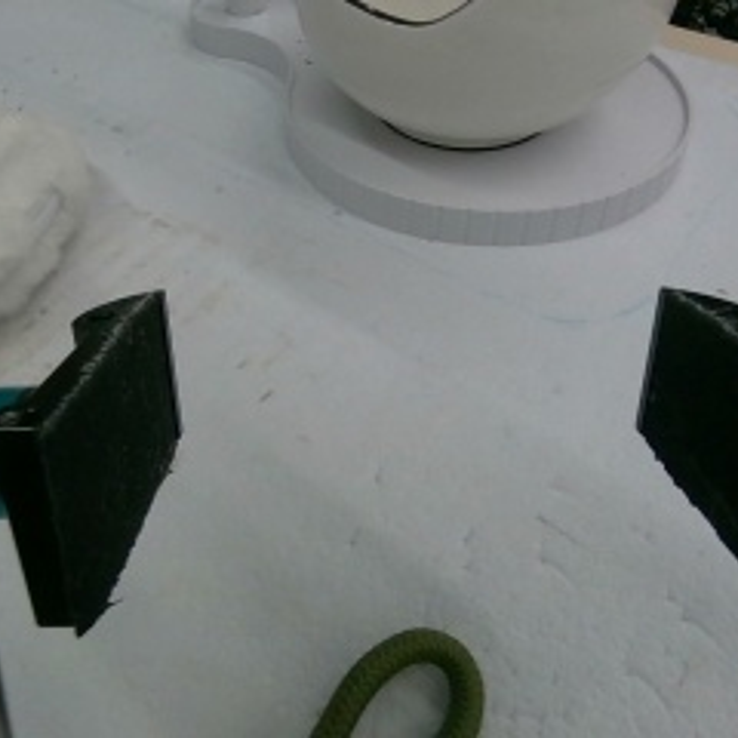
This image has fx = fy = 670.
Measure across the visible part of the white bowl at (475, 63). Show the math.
Physical size ~ 10.1 cm
Edges: (327, 73), (625, 73)
Apparent size = 625 - 327 = 298 px
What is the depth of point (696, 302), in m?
0.10
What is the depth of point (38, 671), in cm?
14.9
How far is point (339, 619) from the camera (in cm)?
15.5
